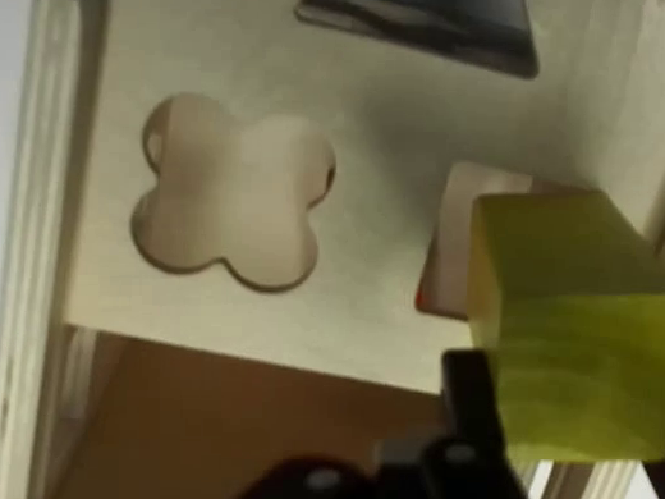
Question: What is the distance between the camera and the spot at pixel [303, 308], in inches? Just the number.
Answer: 8.2

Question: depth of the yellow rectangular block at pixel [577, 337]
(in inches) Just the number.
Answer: 5.5

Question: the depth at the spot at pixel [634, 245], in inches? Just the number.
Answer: 6.2

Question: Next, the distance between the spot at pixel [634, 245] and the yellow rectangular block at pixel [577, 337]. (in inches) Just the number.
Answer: 1.1

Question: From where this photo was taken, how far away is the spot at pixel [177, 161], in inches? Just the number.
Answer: 8.0

